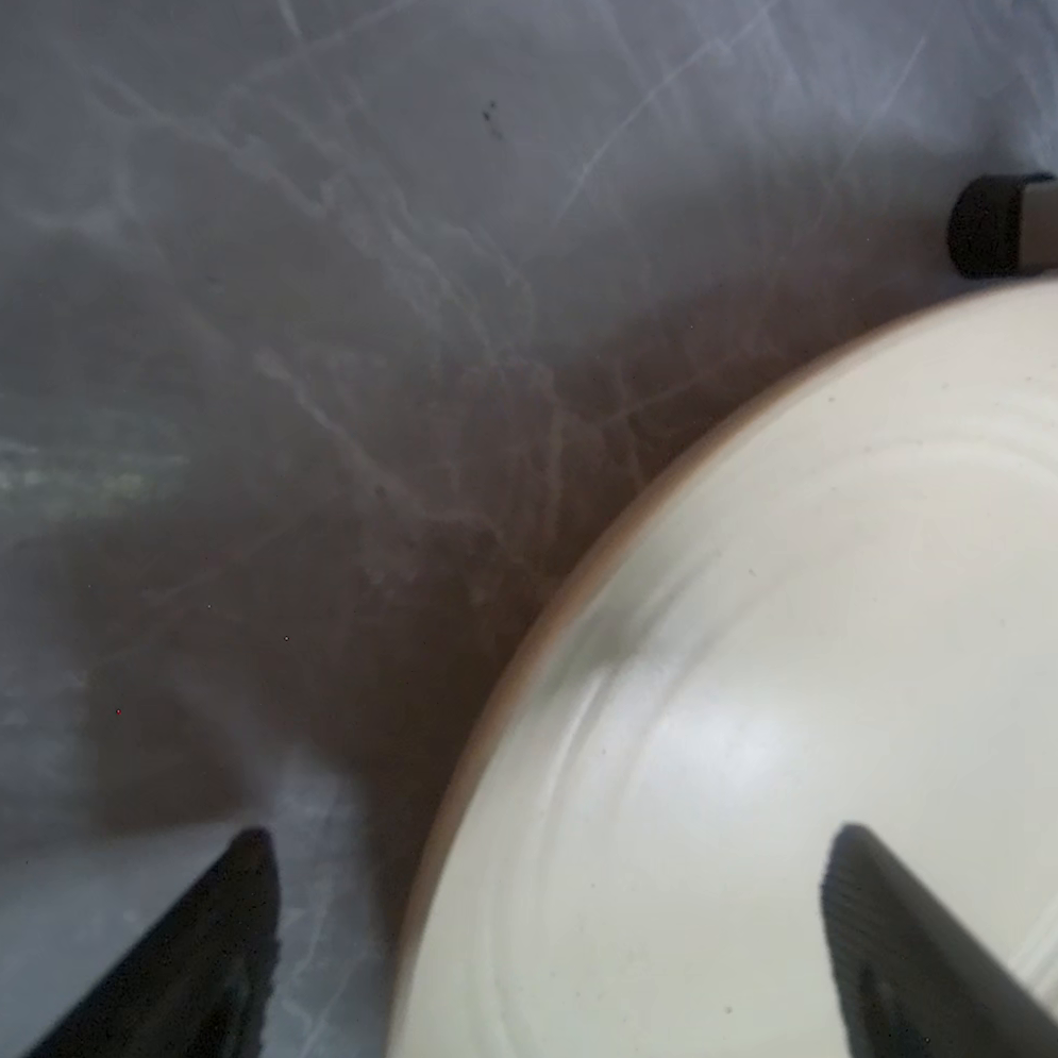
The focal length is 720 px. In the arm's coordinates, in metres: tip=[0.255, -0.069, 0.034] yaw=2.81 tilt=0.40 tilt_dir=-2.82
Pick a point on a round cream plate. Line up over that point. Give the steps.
Round cream plate: at (976, 609)
Going straight down, the gripper lands at: (525, 813)
Offset right in the picture ≈ 0.085 m
Offset up in the picture ≈ 0.018 m
Picture right, in the arm's axes = (cos(yaw), sin(yaw)) = (cos(2.81), sin(2.81)) = (-0.946, 0.326)
Picture up, in the arm's axes = (-sin(yaw), cos(yaw)) = (-0.326, -0.946)
Move = offset right × picture right + offset up × picture up = 0.085 × (-0.946, 0.326) + 0.018 × (-0.326, -0.946) = (-0.086, 0.011) m
Target = tip + move = (0.255, -0.069) + (-0.086, 0.011) = (0.169, -0.058) m
Length of the move = √((-0.086)² + 0.011²) = 0.087 m
Lined up before moving (within 0.02 m)? 0.087 ≥ 0.02, so no
